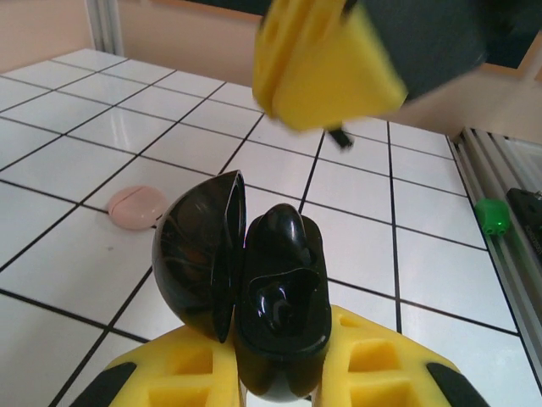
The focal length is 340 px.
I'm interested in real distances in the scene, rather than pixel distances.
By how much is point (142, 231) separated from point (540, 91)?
0.662 meters

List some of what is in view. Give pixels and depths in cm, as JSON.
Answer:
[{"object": "black charging case", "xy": [284, 314], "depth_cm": 7.0}, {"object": "pale pink closed case", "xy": [135, 206], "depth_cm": 29.4}]

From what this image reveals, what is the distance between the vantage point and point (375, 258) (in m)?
0.315

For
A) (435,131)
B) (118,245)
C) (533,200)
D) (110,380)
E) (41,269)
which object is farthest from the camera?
(435,131)

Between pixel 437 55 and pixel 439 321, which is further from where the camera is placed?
pixel 439 321

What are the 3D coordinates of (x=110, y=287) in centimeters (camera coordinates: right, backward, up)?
(-11.9, -25.0, -6.2)

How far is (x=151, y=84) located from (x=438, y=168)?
0.472 meters

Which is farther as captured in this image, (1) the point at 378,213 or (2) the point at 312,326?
(1) the point at 378,213

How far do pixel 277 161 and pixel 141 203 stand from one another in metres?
0.186

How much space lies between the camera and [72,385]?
19.6cm

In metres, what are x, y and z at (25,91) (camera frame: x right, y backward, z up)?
(-0.351, -0.478, 0.165)

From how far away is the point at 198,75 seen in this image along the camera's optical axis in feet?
2.270

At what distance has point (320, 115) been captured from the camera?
0.110 metres

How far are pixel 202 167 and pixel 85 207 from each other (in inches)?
5.20

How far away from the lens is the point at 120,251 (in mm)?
278

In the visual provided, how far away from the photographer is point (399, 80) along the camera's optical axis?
0.100 m

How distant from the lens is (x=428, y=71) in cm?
10.2

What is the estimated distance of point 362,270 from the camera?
301 millimetres
